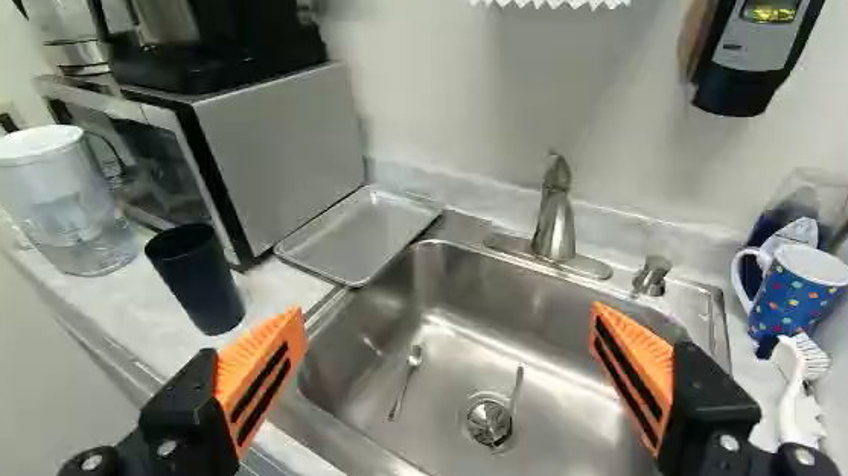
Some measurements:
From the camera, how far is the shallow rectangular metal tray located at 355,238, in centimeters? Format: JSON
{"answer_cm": 78.5}

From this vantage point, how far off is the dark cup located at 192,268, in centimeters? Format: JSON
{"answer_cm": 49.3}

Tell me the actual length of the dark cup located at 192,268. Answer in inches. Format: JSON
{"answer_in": 6.7}

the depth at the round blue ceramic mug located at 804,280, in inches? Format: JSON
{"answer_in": 18.6}

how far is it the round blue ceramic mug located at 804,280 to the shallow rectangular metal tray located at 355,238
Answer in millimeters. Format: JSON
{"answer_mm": 743}

